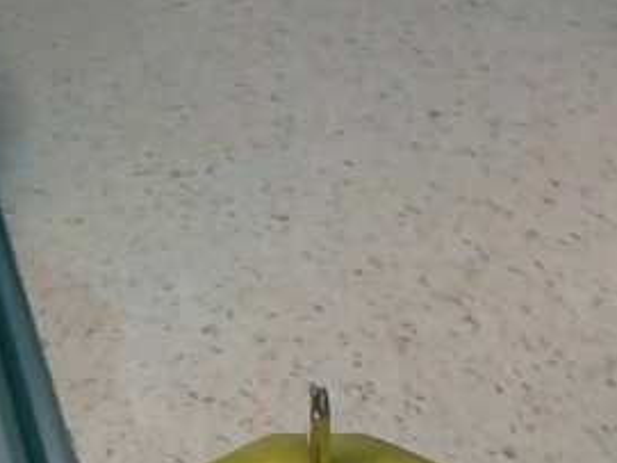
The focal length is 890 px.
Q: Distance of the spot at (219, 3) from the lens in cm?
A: About 46.6 cm
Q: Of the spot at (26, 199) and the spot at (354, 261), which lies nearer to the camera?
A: The spot at (354, 261)
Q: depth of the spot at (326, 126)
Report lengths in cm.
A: About 38.5 cm
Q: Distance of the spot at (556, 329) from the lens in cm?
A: About 29.3 cm
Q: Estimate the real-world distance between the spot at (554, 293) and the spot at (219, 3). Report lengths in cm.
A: About 25.3 cm
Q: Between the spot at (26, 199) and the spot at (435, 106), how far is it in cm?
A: About 21.4 cm
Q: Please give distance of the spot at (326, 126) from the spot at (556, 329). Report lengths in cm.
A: About 14.0 cm
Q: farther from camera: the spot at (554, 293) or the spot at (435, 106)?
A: The spot at (435, 106)
